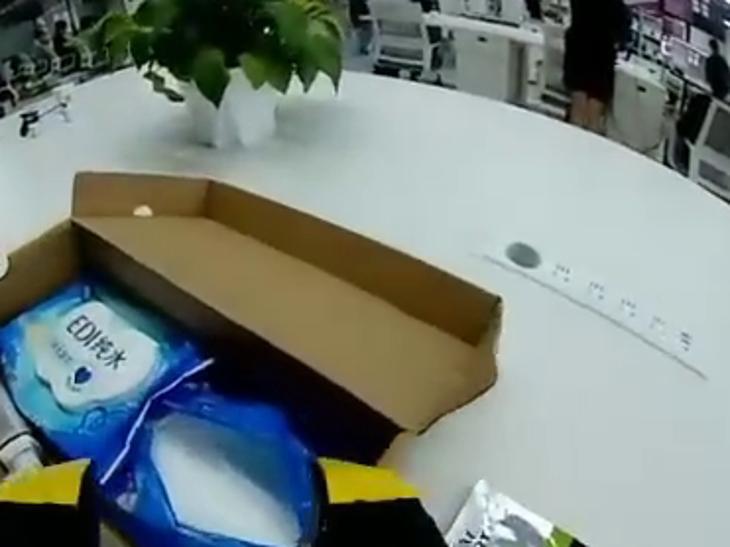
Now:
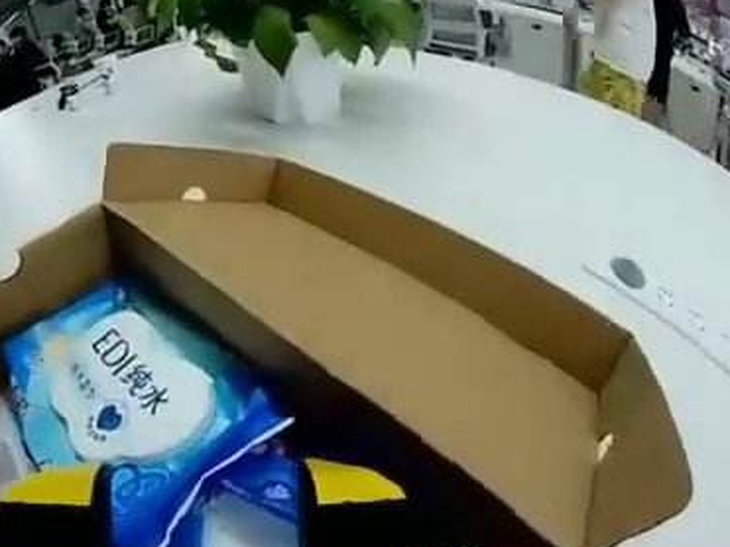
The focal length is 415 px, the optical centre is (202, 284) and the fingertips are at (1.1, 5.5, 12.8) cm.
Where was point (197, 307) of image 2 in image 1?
[148, 295]
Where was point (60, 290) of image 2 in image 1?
[38, 289]
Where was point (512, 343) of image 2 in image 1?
[401, 314]
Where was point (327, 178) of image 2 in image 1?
[251, 194]
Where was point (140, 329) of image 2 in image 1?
[104, 313]
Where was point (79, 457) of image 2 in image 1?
[61, 406]
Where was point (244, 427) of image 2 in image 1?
[178, 367]
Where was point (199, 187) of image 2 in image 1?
[147, 205]
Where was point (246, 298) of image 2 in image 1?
[187, 285]
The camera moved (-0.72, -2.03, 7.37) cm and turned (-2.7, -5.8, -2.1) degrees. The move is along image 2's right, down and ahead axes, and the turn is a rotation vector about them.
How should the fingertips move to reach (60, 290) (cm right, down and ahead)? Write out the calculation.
In image 1: (38, 289)
Lens distortion: too large to triangulate
Estimated depth ≈ 26.1 cm
Right of the camera ≈ -9.3 cm
Down from the camera ≈ 0.4 cm
From the fingertips = (right, down, depth) − fingertips = (-9.3, 0.4, 26.1) − (1.1, 5.5, 12.8) = (-10.4, -5.1, 13.3) cm
Would the fingertips close on that exact spot? no
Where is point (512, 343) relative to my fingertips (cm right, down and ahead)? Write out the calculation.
In image 1: (401, 314)
Lens distortion: too large to triangulate
Estimated depth ≈ 18.4 cm
Right of the camera ≈ 17.5 cm
Down from the camera ≈ 3.3 cm
From the fingertips = (right, down, depth) − fingertips = (17.5, 3.3, 18.4) − (1.1, 5.5, 12.8) = (16.4, -2.2, 5.6) cm
Would the fingertips close on that exact spot? no
